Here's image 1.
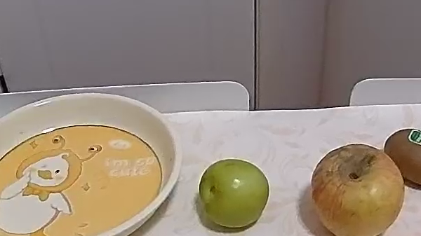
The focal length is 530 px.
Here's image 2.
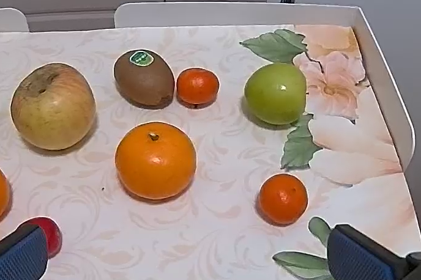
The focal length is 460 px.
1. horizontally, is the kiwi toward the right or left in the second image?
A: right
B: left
B: left
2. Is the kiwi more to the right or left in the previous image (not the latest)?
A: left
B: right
B: right
